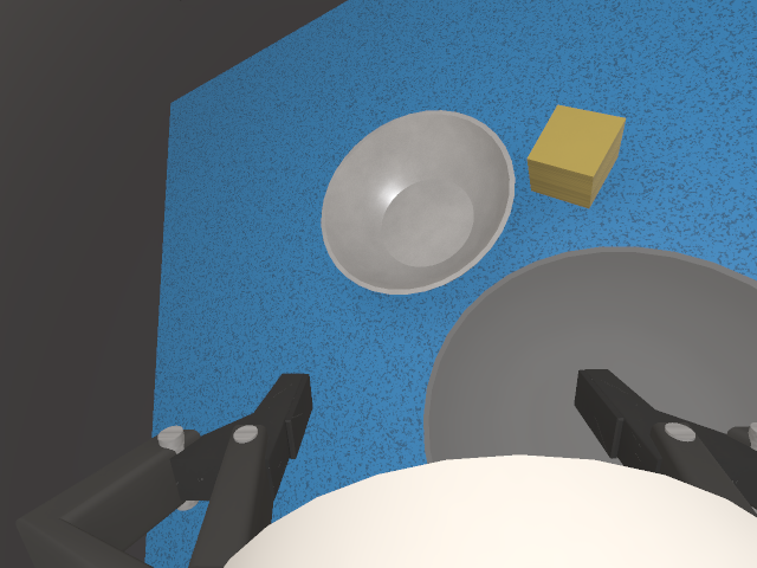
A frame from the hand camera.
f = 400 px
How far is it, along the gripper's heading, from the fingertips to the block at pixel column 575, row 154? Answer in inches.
roughly 6 inches

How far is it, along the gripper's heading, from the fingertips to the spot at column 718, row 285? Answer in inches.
roughly 4 inches

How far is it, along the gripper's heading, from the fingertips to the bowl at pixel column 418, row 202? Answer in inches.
roughly 8 inches

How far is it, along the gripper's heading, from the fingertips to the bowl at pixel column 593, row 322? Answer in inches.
roughly 5 inches

